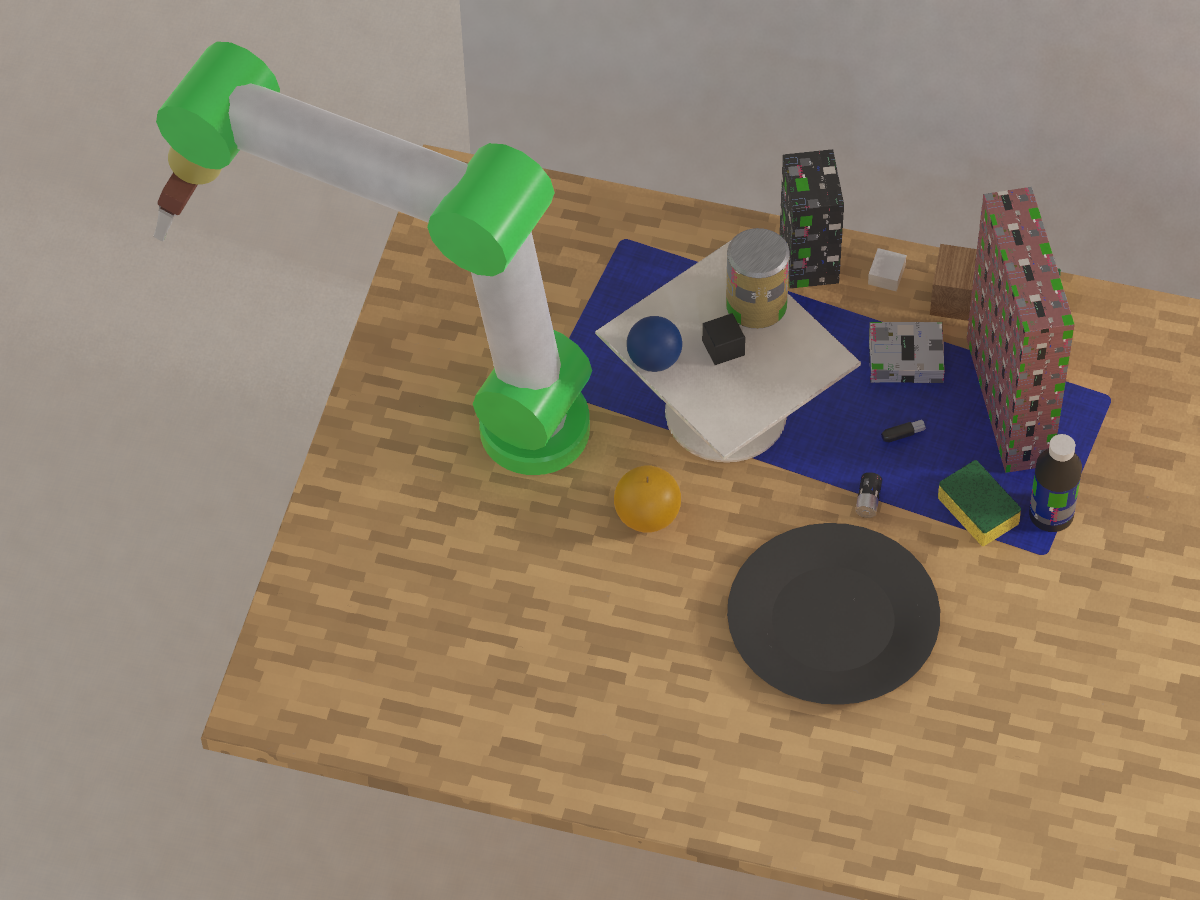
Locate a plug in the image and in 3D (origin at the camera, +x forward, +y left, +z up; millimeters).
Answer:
(902,431), at (4436, -370, 23)

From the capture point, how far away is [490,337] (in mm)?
4273

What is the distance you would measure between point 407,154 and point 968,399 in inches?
31.54

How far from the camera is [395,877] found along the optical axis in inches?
192.11

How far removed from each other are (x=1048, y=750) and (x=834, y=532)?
0.377 metres

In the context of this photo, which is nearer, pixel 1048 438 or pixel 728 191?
pixel 1048 438

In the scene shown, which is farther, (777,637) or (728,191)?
(728,191)

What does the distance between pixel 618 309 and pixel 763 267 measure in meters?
0.330

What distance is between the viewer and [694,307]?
4.390m

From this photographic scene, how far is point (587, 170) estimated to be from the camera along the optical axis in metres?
5.029

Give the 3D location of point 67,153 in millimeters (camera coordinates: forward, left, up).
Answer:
(5589, 821, 457)

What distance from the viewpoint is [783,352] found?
14.273 ft

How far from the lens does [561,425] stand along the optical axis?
173.86 inches

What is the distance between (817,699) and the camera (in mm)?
4223

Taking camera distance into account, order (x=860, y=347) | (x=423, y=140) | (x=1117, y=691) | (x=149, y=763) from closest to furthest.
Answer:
(x=1117, y=691)
(x=860, y=347)
(x=149, y=763)
(x=423, y=140)

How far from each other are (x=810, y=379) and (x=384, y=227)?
1.330 m

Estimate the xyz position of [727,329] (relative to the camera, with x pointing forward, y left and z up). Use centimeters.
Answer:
(432.2, -15.2, 14.4)

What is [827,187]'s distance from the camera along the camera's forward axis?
446.3 centimetres

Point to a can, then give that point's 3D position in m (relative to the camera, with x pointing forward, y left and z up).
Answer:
[757, 278], at (4.282, -0.186, 0.202)
